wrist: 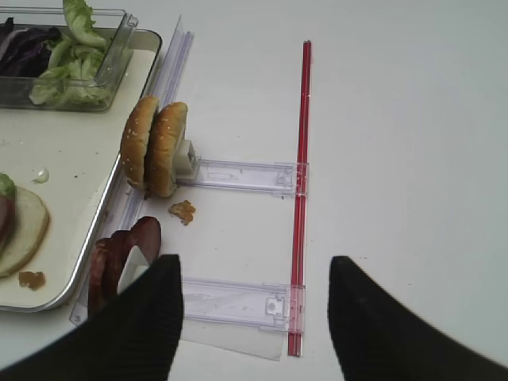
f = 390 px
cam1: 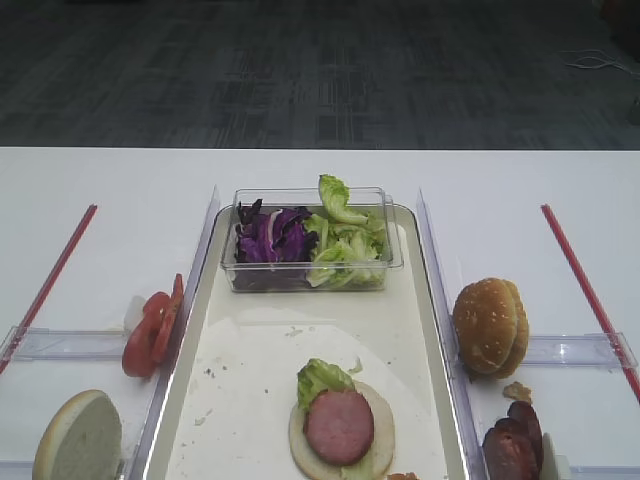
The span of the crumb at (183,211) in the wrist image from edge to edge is 0.9 inches.
